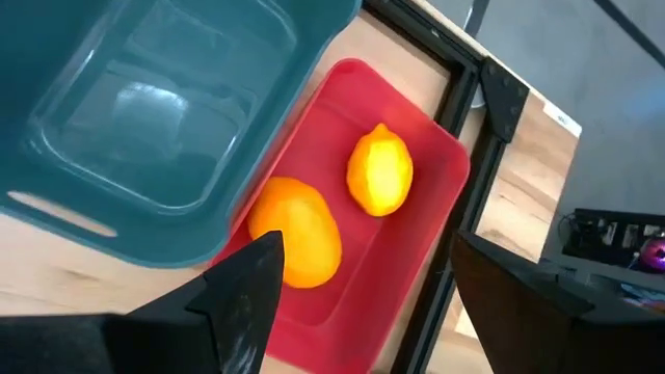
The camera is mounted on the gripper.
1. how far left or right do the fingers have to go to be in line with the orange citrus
Left by 3.7 cm
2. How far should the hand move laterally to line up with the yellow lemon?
Right by 2.0 cm
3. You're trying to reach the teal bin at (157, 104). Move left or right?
Left
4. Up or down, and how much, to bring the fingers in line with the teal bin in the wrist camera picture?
Up by 2.9 cm
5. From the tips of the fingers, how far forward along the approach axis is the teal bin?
Approx. 13.6 cm
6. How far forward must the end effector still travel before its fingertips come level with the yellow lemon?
Approx. 14.2 cm
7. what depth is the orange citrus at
Approx. 21.6 cm
